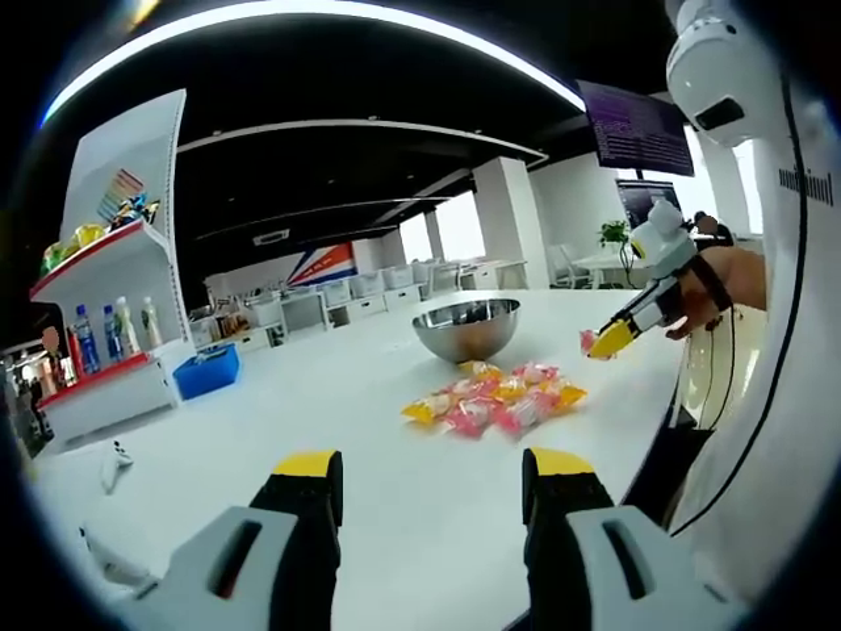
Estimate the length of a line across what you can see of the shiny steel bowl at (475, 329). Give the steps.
Physical span ≈ 16.0 cm
Opposite edges: (419, 336), (516, 326)
Span in the image = √((516 − 419)² + (336 − 326)²) = 98 px
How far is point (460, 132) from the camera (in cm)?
303.9
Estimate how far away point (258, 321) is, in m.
2.06
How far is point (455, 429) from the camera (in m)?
0.30
